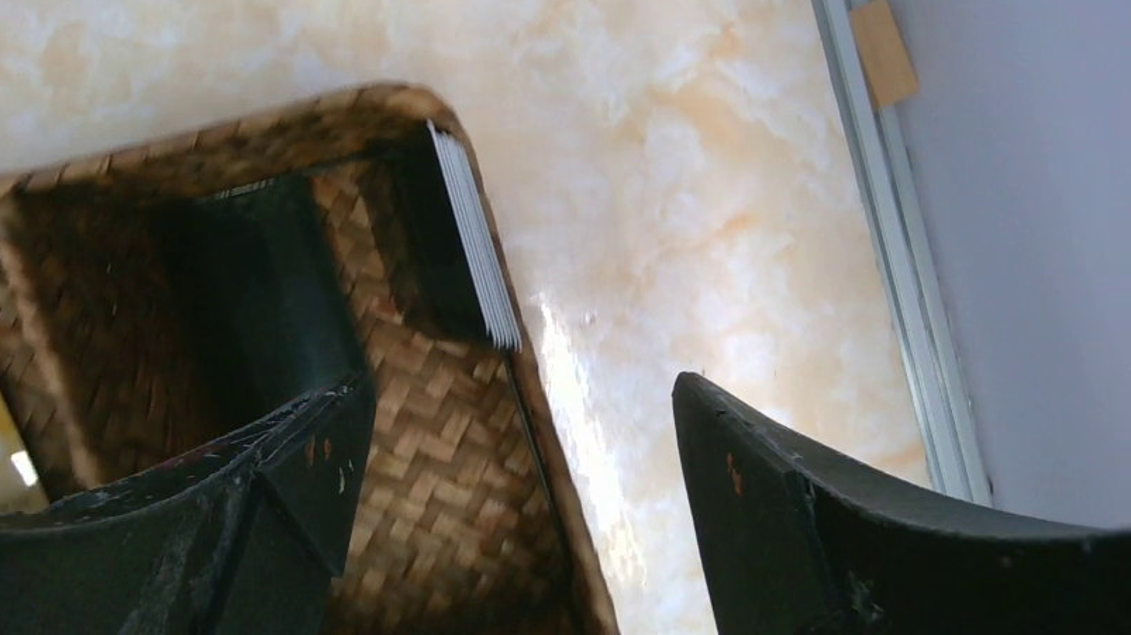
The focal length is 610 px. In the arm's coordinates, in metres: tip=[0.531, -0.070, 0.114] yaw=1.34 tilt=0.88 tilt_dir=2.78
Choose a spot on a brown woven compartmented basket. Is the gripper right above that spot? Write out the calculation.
Brown woven compartmented basket: at (461, 563)
Spot straight below the gripper: (487, 354)
Error right in the image: about -0.009 m
Error up in the image: about -0.082 m
Image right, in the arm's axes = (cos(yaw), sin(yaw)) = (cos(1.34), sin(1.34)) = (0.229, 0.973)
Image up, in the arm's axes = (-sin(yaw), cos(yaw)) = (-0.973, 0.229)
Move = error right * image right + error up * image up = -0.009 * (0.229, 0.973) + (-0.082) * (-0.973, 0.229) = (0.078, -0.028) m
Goal = tip + move = (0.531, -0.070) + (0.078, -0.028) = (0.609, -0.098) m
Distance to move = sqrt(0.078^2 + (-0.028)^2) = 0.083 m
Lined up (within 0.02 m)? 0.083 >= 0.02, so no
